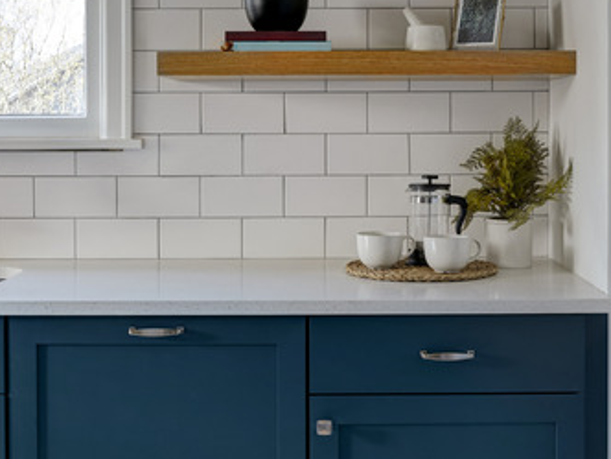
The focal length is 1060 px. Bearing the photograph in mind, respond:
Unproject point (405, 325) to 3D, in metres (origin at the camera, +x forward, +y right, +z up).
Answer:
(2.21, 0.21, -0.20)

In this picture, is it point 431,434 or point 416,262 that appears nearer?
point 431,434

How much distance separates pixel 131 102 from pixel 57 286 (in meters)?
0.68

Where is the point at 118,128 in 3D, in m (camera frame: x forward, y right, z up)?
(2.91, -0.50, 0.27)

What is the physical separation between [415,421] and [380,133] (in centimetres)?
95

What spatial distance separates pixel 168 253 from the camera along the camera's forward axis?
9.63 ft

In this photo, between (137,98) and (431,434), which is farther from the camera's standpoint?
(137,98)

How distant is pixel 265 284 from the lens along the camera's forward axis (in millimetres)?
2425

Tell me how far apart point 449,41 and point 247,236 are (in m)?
0.76

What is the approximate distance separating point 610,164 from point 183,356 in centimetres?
99

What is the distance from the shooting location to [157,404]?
2.24 m

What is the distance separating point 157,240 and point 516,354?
1141 millimetres

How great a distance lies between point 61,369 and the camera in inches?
88.3

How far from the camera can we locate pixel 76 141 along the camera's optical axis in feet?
9.40

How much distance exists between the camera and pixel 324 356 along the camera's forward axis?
2215mm

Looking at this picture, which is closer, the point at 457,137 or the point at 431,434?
the point at 431,434

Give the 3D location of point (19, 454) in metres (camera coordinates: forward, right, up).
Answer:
(2.25, -0.59, -0.47)

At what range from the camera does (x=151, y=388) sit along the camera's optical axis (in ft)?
7.34

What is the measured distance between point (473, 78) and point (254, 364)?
975mm

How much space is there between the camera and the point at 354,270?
2.59 metres

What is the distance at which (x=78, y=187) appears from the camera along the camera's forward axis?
2942mm
